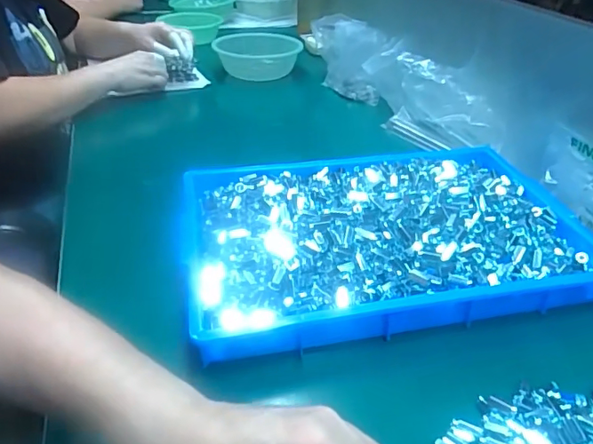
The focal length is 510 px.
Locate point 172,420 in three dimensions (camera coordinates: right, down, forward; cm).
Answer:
(-6.9, 11.1, 28.8)

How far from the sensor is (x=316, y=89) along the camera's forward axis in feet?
3.548

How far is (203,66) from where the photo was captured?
1182 mm

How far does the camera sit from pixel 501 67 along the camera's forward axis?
27.39 inches

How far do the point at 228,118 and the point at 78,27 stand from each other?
389mm

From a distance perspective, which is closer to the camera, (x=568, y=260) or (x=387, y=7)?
(x=568, y=260)

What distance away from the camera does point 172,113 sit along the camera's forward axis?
3.468 ft

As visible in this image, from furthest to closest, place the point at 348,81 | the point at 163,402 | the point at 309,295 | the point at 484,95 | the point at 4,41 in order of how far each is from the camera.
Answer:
the point at 348,81 > the point at 4,41 > the point at 484,95 > the point at 309,295 > the point at 163,402

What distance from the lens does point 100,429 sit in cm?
30.2

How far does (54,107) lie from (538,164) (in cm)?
70.9

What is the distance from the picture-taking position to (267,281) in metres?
0.463

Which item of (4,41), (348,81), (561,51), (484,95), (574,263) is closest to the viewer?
(574,263)

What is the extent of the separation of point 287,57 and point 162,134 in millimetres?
307

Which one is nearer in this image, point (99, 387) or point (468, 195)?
point (99, 387)

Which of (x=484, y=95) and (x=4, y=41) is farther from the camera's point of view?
(x=4, y=41)

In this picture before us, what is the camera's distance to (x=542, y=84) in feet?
2.111

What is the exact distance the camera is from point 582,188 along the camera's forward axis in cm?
56.3

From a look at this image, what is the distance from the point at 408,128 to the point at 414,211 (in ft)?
1.275

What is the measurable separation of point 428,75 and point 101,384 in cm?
67.2

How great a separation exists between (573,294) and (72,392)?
44.2 cm

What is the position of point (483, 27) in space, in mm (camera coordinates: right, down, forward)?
(267, -279, 710)

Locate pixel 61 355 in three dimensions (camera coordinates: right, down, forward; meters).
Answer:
(-0.143, 0.081, 0.317)

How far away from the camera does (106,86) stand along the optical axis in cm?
88.3
